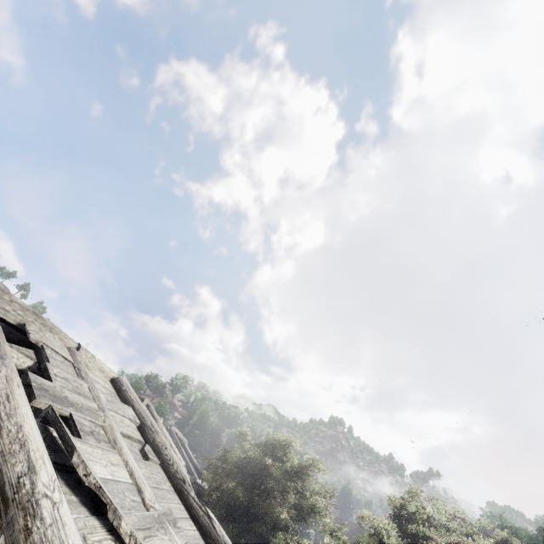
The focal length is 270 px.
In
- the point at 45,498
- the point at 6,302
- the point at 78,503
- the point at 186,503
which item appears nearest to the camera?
the point at 45,498

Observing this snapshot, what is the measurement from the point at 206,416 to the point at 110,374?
157 feet

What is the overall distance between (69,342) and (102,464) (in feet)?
11.3

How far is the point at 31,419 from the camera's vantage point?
325 cm

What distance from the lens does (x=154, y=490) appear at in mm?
5191

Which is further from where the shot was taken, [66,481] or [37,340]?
[37,340]

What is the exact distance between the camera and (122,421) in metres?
6.25

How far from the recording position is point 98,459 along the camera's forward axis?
4199mm

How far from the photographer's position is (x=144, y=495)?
14.9ft

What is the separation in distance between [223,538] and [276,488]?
1123cm

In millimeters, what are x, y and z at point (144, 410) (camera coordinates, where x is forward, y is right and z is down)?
(7508, -3531, 3836)

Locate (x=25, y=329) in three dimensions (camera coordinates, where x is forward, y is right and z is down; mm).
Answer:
(5406, -4891, 1140)

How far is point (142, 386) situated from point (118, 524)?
46892 millimetres

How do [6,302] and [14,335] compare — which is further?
[14,335]

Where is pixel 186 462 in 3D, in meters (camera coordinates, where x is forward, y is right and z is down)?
(24.25, -7.62, 17.01)

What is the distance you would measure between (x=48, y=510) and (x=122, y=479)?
2246 mm

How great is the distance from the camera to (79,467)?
324 cm

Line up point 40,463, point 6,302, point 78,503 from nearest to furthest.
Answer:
1. point 40,463
2. point 78,503
3. point 6,302

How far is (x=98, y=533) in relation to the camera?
118 inches

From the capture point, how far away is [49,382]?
181 inches

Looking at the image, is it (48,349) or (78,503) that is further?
(48,349)

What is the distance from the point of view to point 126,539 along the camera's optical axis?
10.4 feet

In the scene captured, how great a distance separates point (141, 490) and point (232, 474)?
1218 cm
